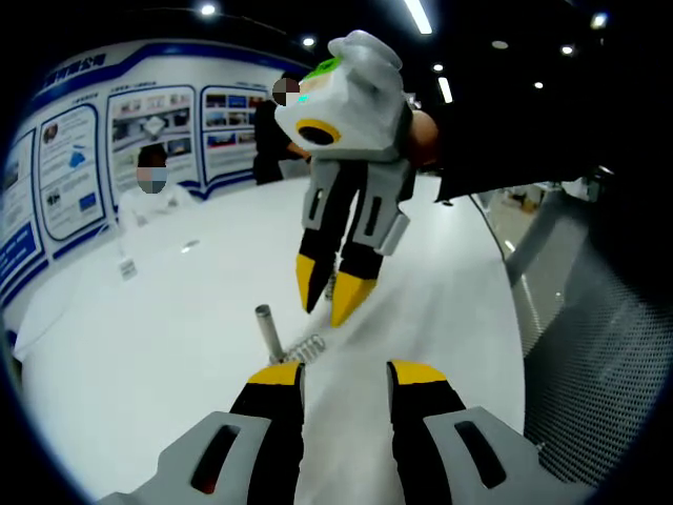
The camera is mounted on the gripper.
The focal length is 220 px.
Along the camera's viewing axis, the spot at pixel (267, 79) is 2.001 m out.
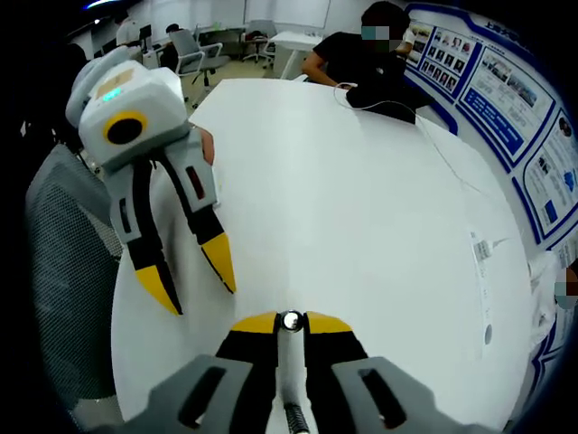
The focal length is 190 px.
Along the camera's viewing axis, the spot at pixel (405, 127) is 0.408 m out.
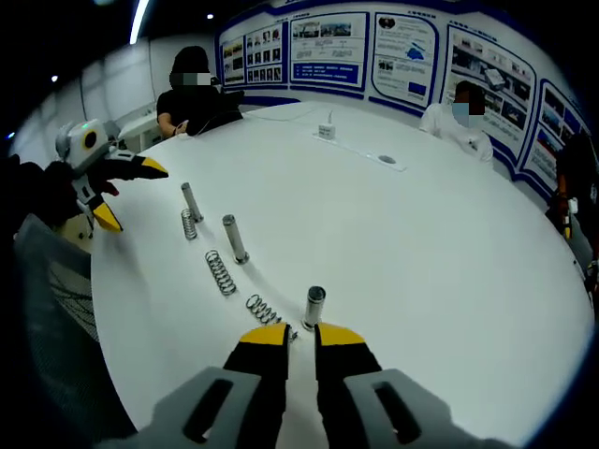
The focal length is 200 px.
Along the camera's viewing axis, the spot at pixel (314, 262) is 0.204 m out.
